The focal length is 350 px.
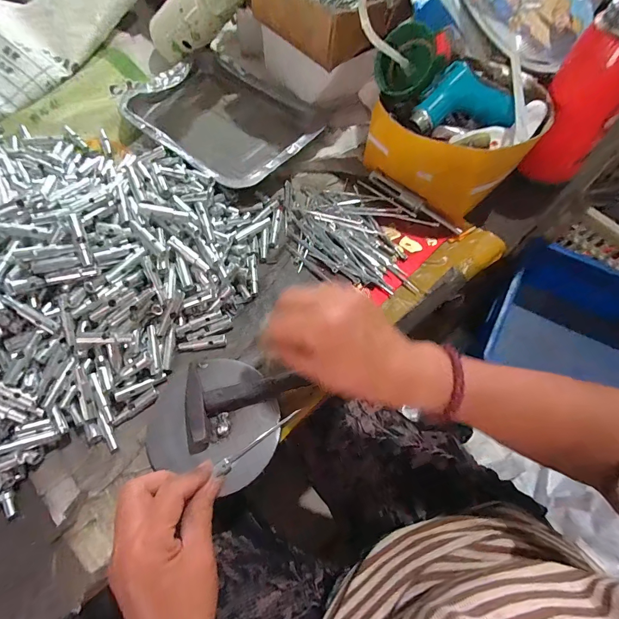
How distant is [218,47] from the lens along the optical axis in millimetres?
611

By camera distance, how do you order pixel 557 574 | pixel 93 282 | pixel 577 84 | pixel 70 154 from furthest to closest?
pixel 70 154 > pixel 577 84 > pixel 93 282 > pixel 557 574

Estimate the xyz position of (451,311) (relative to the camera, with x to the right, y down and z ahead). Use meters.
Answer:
(0.321, 0.007, 0.815)

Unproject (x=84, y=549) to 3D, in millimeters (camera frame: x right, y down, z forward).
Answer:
(-195, 208, 293)

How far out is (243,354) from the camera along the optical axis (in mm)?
373

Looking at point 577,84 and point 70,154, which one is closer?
point 577,84

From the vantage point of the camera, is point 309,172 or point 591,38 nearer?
point 591,38

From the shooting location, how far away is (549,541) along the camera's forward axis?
0.377 m

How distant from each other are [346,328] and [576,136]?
38.0cm

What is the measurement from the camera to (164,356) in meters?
0.365

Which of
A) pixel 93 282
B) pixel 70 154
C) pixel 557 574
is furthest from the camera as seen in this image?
pixel 70 154

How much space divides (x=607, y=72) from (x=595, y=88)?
0.049 feet

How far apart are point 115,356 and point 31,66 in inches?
20.28

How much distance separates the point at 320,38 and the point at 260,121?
0.146 meters

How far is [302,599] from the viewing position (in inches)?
15.55

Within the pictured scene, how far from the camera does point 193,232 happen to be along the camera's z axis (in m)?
0.383

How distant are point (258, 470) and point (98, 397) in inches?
6.74

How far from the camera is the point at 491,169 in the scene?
15.86 inches

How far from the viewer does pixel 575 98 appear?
1.312 ft

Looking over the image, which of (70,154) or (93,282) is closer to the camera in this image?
(93,282)

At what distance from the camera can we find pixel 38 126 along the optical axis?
0.515m

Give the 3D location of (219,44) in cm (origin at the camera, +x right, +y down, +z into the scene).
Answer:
(-15.3, -44.8, 61.3)

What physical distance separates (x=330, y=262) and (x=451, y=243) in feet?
0.490
